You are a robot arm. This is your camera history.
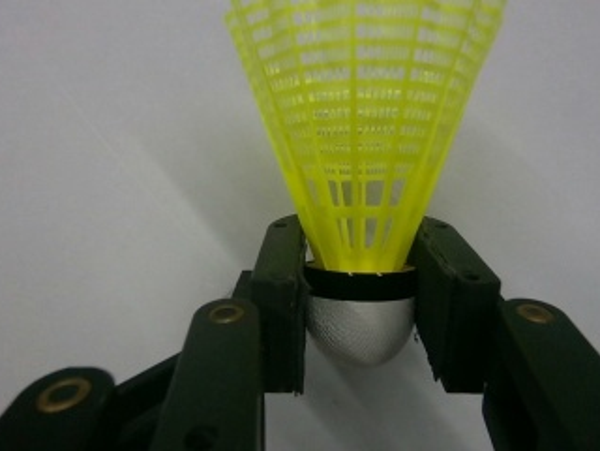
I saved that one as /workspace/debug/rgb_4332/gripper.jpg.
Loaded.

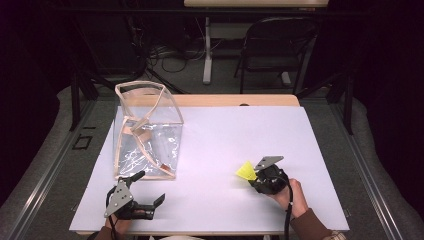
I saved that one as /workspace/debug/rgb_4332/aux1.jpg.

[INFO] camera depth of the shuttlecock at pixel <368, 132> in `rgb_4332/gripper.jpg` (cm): 6.5
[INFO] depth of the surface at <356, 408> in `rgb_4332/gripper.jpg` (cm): 10.9
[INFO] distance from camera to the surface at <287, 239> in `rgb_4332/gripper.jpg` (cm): 8.8
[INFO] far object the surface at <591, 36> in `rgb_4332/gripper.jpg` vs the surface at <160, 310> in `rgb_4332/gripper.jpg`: surface at <591, 36> in `rgb_4332/gripper.jpg`
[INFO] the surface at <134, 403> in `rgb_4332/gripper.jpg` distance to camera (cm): 6.3
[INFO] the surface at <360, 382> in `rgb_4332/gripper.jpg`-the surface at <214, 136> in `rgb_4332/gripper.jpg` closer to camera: surface at <360, 382> in `rgb_4332/gripper.jpg`
